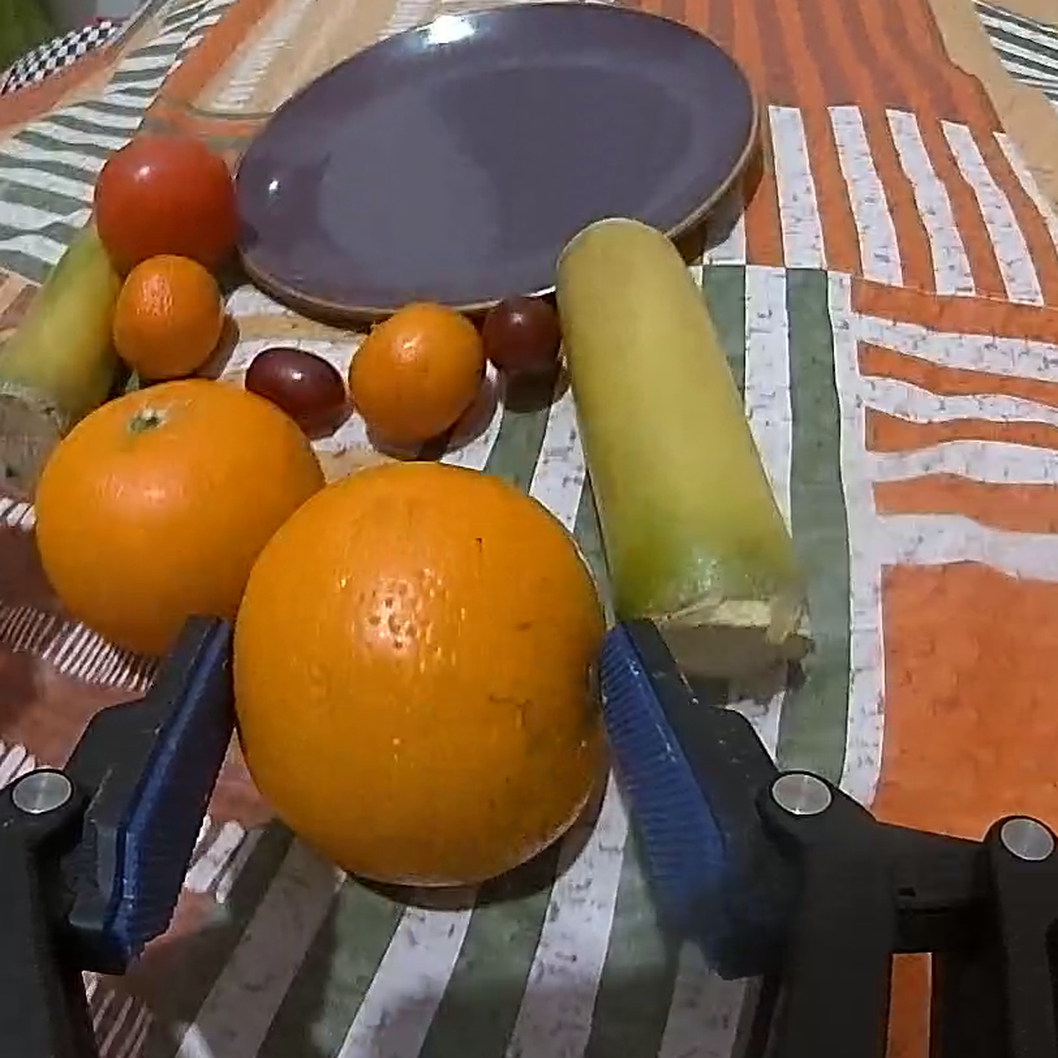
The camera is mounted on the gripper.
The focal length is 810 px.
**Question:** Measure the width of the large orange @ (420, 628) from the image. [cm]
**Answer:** 4.9 cm

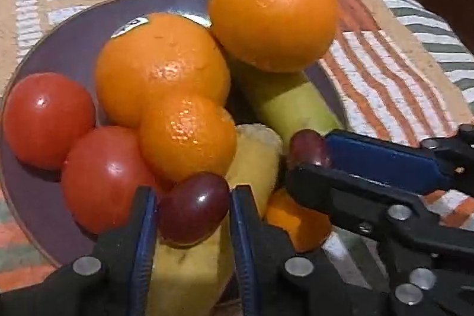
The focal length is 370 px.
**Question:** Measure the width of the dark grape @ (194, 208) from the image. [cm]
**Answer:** 2.0 cm

